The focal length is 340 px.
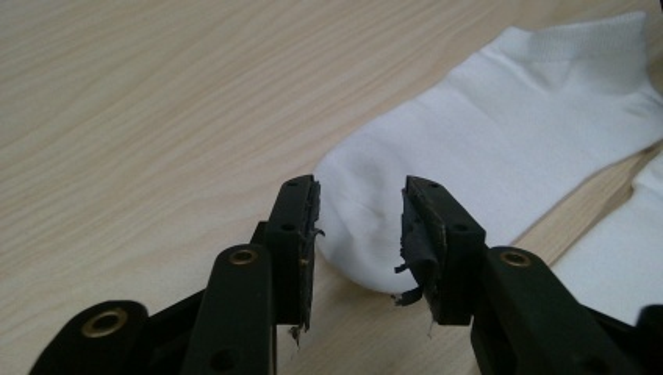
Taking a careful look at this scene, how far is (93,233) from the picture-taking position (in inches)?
5.80

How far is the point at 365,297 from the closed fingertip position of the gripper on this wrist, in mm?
40

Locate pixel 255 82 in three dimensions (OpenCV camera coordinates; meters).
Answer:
(-0.042, -0.059, 0.187)

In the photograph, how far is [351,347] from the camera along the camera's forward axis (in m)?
0.12

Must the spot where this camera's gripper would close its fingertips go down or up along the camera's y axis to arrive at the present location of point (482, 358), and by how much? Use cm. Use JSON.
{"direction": "down", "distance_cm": 2.8}

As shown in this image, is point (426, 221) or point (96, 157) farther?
point (96, 157)

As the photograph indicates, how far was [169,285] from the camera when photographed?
13.6 cm

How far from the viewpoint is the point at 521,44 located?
0.20 meters

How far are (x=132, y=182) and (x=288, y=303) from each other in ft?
0.40

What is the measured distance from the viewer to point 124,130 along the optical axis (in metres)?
0.17

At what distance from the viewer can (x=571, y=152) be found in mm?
160

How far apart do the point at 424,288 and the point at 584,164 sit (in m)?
0.12

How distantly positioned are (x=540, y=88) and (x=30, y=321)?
25.6cm

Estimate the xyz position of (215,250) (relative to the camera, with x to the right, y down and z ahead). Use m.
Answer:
(-0.049, 0.026, 0.142)

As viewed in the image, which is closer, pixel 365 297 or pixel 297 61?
pixel 365 297

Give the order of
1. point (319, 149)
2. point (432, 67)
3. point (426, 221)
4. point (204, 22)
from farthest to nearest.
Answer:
point (204, 22) > point (432, 67) > point (319, 149) > point (426, 221)

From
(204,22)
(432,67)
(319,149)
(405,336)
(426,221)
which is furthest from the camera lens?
(204,22)

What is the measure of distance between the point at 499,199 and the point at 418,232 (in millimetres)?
78

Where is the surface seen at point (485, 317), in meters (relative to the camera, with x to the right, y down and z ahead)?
(0.032, 0.027, 0.071)

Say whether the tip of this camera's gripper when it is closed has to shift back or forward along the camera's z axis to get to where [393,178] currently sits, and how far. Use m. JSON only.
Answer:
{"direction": "forward", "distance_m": 0.040}

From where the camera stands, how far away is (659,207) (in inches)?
5.74

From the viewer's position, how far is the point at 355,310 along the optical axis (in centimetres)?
12.9

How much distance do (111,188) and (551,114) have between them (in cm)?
21.8

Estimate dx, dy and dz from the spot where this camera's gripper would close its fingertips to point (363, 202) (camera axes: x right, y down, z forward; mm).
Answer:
(4, -1, 30)

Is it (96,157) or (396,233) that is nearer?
(396,233)

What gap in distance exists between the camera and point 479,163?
159 millimetres

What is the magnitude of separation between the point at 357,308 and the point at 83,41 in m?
0.23
